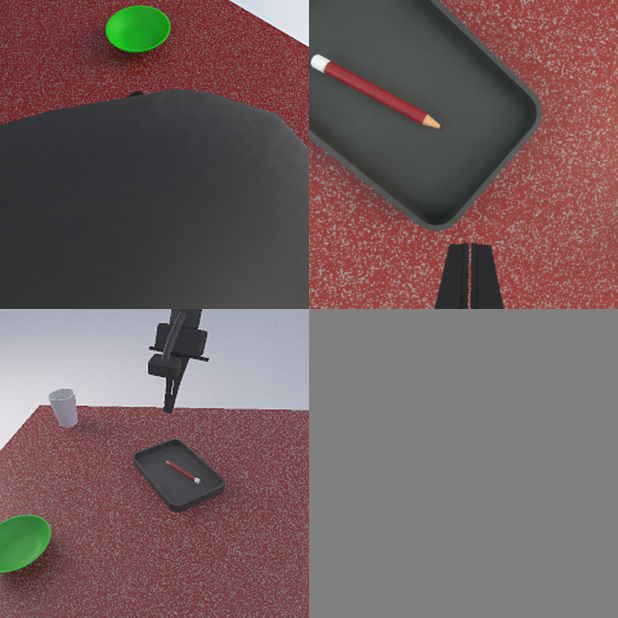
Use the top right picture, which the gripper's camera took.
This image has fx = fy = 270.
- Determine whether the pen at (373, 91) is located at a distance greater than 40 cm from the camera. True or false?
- False
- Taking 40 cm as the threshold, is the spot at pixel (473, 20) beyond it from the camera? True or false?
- False
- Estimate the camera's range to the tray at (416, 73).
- Approx. 20.0 cm
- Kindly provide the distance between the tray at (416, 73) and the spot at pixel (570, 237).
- Approx. 18.2 cm
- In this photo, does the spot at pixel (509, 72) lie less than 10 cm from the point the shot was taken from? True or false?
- False
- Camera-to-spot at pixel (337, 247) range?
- Approx. 20.7 cm
